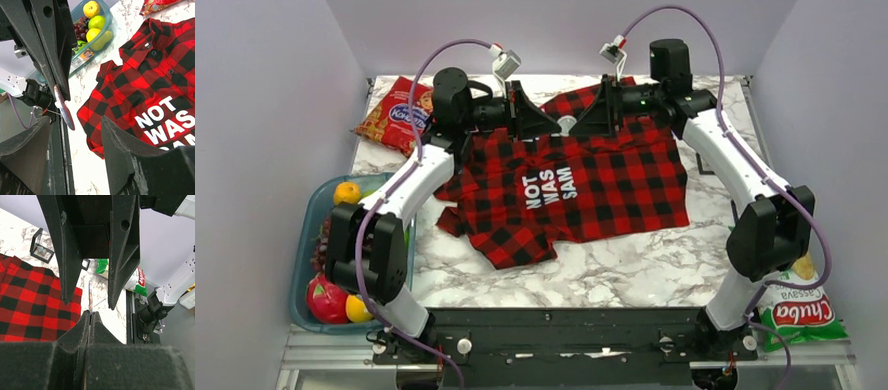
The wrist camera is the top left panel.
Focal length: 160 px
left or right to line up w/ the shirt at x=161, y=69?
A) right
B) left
A) right
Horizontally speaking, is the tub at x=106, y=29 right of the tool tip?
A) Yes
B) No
A) Yes
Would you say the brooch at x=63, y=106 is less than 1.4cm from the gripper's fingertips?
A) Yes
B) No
B) No
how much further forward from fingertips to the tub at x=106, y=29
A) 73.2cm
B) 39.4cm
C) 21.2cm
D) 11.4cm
B) 39.4cm
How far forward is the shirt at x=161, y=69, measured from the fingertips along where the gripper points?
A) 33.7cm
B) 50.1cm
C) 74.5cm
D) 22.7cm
D) 22.7cm
